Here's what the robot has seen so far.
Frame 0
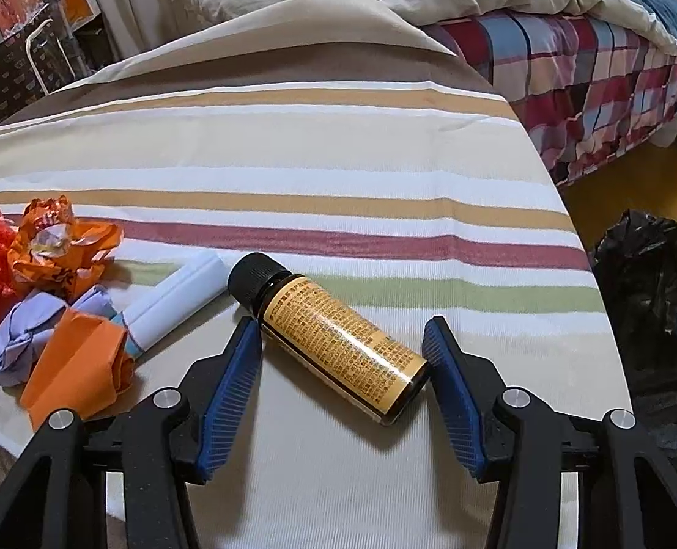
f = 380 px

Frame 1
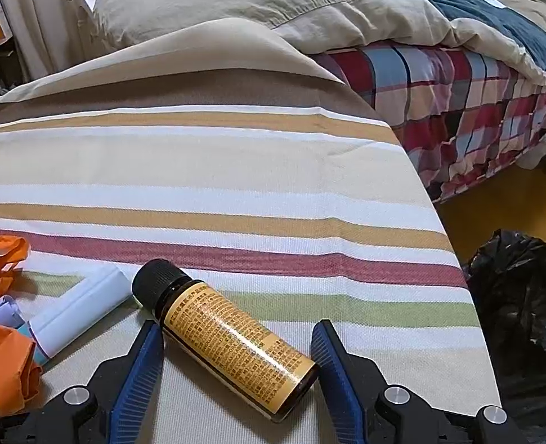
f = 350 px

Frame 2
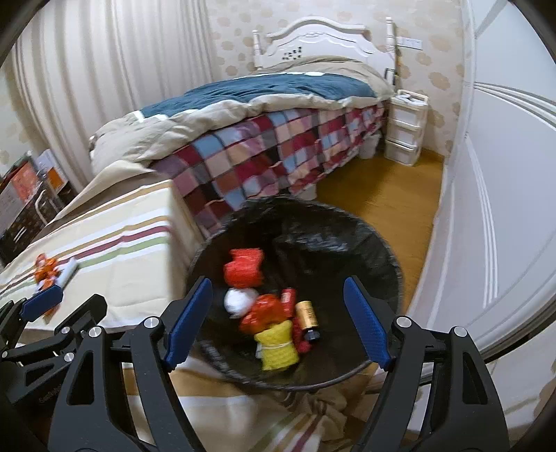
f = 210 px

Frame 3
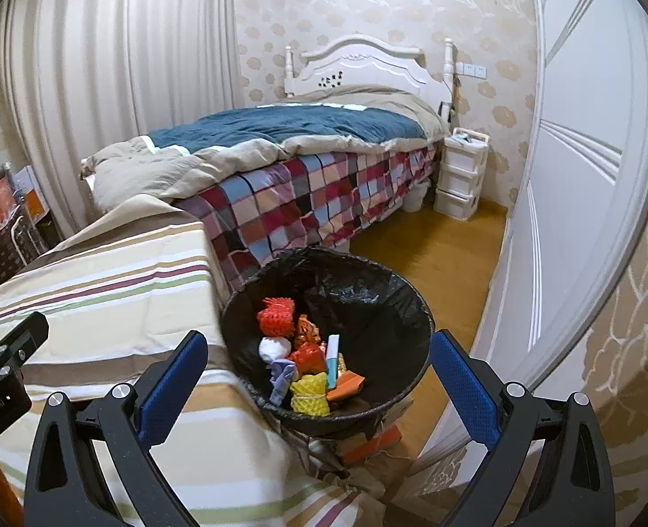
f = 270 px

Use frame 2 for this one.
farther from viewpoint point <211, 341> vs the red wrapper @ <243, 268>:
The red wrapper @ <243, 268>
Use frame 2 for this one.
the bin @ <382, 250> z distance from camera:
257 mm
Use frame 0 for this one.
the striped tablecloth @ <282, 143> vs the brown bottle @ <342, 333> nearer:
The brown bottle
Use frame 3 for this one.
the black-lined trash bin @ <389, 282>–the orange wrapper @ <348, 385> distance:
158 mm
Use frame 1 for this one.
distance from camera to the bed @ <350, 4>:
338 mm
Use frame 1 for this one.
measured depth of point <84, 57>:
1471 mm
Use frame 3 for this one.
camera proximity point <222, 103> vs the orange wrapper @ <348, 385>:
The orange wrapper @ <348, 385>
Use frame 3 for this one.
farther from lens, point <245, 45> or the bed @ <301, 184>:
Point <245, 45>
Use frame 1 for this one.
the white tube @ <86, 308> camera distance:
114 mm
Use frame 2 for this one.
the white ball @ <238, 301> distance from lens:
284 mm
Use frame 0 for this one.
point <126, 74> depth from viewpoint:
240 mm
